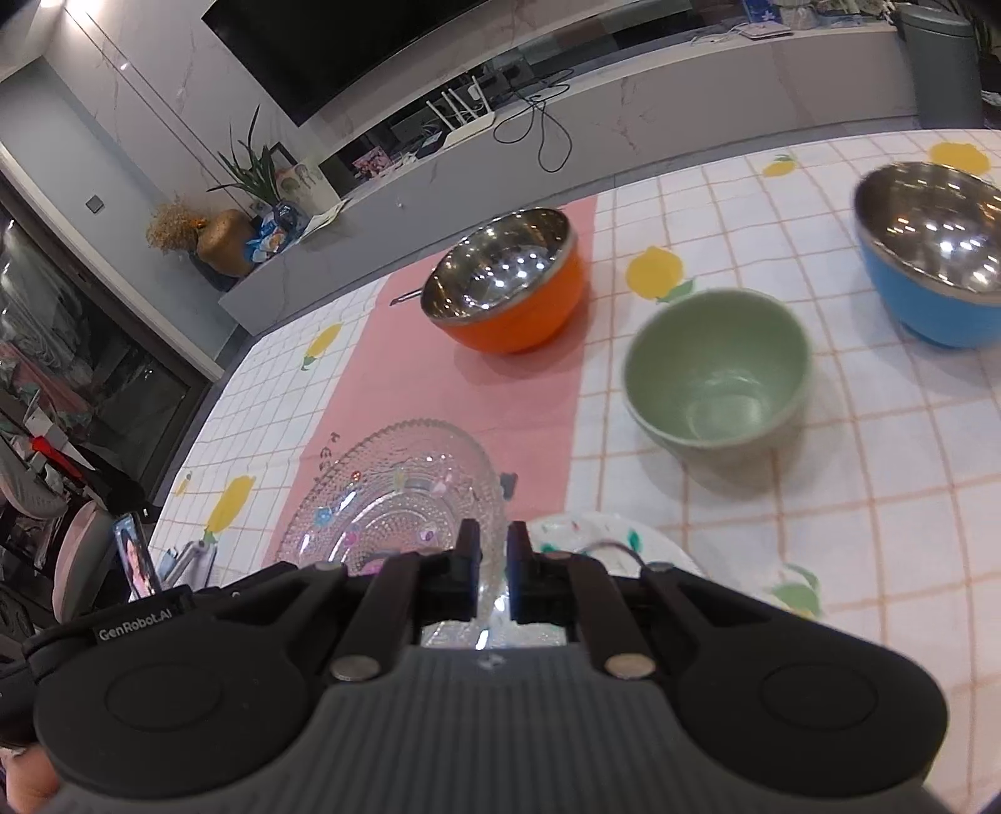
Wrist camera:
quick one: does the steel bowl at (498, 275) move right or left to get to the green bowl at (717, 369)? right
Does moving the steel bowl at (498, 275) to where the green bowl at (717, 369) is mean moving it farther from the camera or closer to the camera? closer
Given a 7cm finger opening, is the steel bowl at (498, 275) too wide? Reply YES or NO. YES
